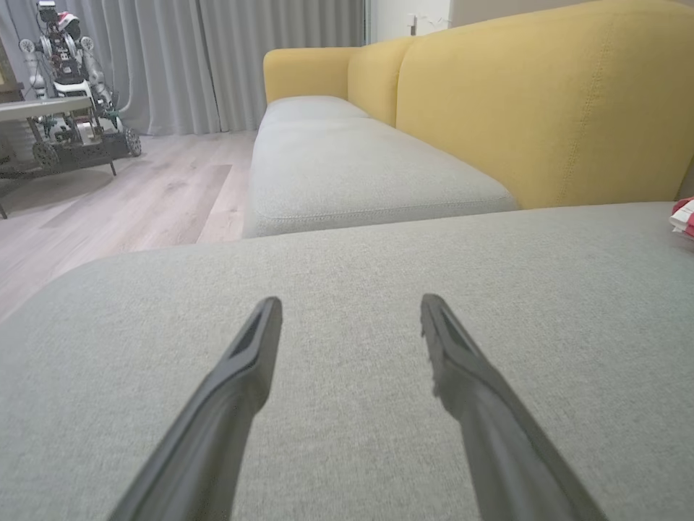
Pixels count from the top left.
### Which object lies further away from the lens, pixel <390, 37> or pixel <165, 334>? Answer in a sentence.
Pixel <390, 37>, it's more distant.

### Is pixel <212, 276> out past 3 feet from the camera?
no

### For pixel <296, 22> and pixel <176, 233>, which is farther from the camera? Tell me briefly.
Probably pixel <296, 22>.

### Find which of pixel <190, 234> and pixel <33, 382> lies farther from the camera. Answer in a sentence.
The farther one is pixel <190, 234>.

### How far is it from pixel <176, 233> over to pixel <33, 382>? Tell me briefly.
Roughly 4 feet.

